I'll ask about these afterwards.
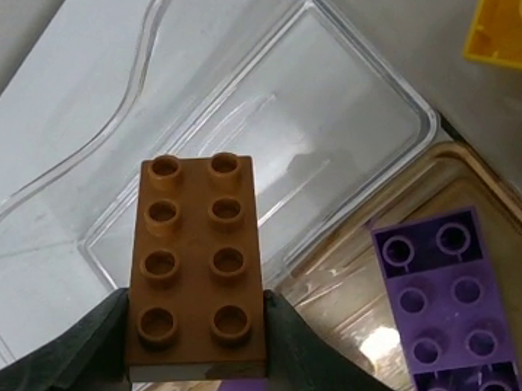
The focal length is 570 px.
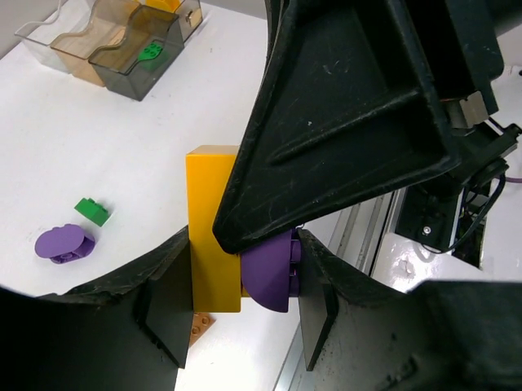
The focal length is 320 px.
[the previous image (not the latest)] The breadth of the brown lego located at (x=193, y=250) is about 32 mm.
